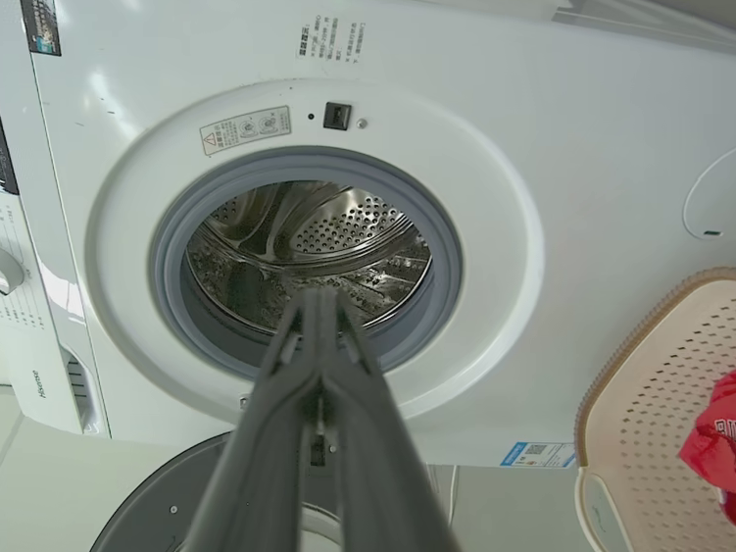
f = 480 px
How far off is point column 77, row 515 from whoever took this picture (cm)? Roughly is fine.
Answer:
about 100 centimeters
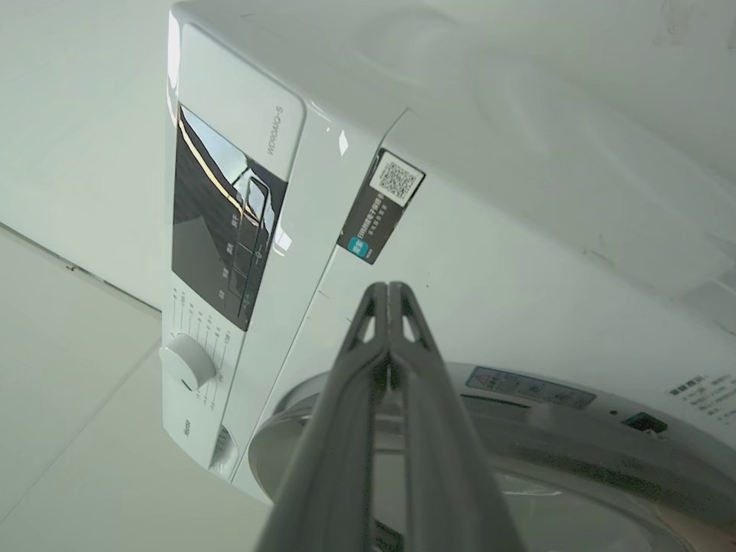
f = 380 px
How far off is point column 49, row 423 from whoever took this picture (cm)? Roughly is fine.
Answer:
about 95 centimeters
